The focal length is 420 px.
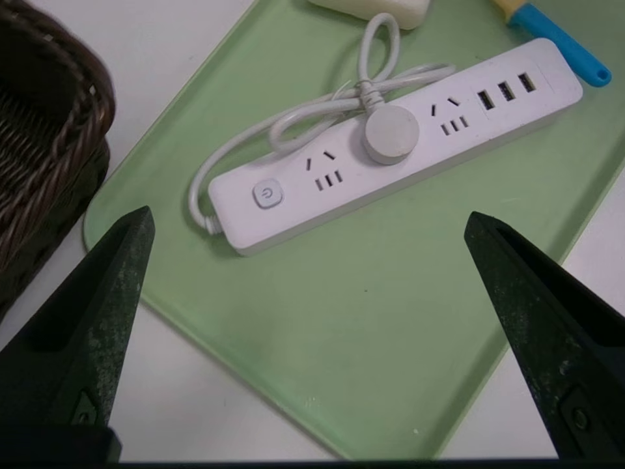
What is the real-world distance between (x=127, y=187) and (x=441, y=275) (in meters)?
0.219

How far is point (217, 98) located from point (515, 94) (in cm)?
19.4

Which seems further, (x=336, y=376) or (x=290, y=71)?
(x=290, y=71)

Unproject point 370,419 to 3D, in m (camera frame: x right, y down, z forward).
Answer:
(0.035, 0.113, 0.258)

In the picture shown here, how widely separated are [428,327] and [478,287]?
0.041 meters

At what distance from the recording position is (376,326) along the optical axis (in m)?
0.269

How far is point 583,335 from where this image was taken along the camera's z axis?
80 mm

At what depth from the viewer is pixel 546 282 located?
97 mm

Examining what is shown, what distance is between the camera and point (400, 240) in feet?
0.919

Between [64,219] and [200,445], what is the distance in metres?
0.163

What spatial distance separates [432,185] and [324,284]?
0.098 m

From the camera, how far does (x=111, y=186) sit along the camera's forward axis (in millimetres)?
278

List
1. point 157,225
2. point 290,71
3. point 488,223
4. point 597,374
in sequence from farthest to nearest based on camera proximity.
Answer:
point 290,71
point 157,225
point 488,223
point 597,374

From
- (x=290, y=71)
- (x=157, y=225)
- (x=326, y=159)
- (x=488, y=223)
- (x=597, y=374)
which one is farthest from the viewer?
(x=290, y=71)

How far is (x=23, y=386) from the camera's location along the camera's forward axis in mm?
62

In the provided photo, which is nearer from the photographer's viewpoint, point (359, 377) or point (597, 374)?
point (597, 374)

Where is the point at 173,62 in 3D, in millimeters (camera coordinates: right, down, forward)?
(-103, -127, 303)

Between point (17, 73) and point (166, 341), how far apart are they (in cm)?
19.3

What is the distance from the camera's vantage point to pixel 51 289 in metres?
0.273

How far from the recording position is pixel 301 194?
9.96 inches

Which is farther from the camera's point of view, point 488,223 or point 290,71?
point 290,71

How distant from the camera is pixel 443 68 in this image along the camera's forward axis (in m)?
0.268

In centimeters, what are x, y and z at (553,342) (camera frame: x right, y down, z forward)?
(4.8, 2.2, 8.7)
